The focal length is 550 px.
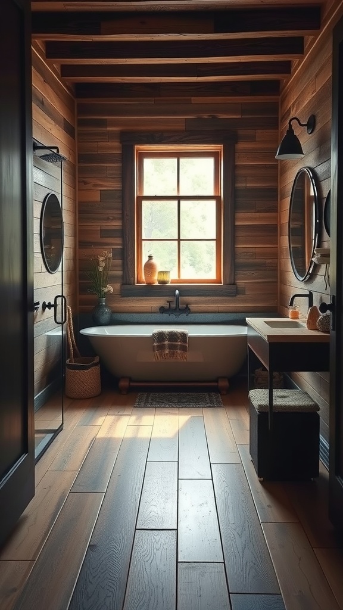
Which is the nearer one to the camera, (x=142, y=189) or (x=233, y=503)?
(x=233, y=503)

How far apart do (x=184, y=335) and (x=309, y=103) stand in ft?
7.07

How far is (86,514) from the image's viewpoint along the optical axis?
8.61 feet

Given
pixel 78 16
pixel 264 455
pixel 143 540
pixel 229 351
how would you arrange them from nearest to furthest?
pixel 143 540
pixel 264 455
pixel 78 16
pixel 229 351

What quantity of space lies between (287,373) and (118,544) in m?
3.00

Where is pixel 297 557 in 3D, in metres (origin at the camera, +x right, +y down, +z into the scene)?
(0.51, 1.02, 2.23)

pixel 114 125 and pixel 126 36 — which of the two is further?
pixel 114 125

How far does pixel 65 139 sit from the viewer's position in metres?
5.20

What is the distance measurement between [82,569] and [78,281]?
3850 millimetres

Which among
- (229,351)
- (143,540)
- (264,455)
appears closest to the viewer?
(143,540)

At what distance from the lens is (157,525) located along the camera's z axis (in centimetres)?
250

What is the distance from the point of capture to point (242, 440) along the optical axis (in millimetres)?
3750

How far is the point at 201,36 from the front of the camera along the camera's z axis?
410 cm

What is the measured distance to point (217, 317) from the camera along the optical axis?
5680mm

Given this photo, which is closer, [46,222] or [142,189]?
[46,222]

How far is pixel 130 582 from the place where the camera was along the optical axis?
2041 mm

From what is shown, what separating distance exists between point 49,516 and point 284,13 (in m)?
3.65

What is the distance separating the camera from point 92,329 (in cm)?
535

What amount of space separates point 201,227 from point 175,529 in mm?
3809

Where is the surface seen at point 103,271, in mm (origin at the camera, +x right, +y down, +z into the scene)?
(-698, -347, 5688)

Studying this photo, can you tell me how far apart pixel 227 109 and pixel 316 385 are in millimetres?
3094

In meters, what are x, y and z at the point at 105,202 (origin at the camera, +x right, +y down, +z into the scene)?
(-0.69, -1.06, 5.70)

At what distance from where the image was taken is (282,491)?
2.90m
